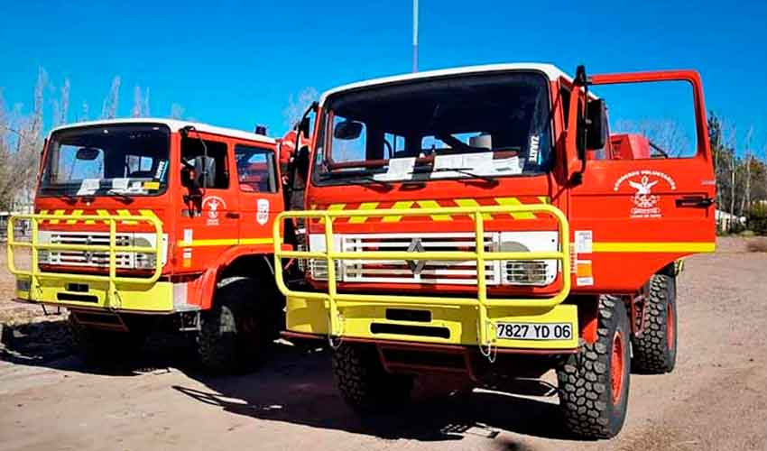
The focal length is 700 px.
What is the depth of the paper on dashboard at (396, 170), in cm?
500.4
